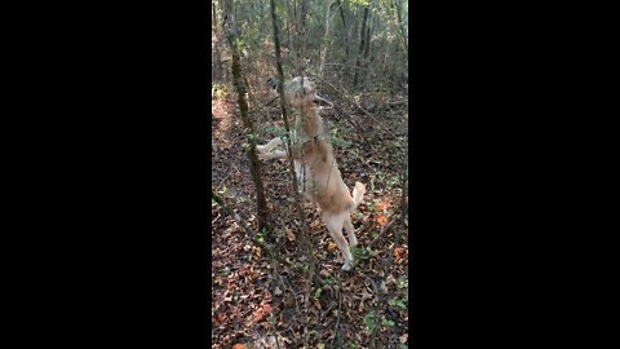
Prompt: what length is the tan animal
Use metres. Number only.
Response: 1.47

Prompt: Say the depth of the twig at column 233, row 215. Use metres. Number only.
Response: 3.31

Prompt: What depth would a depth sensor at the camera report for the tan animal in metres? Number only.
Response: 4.28

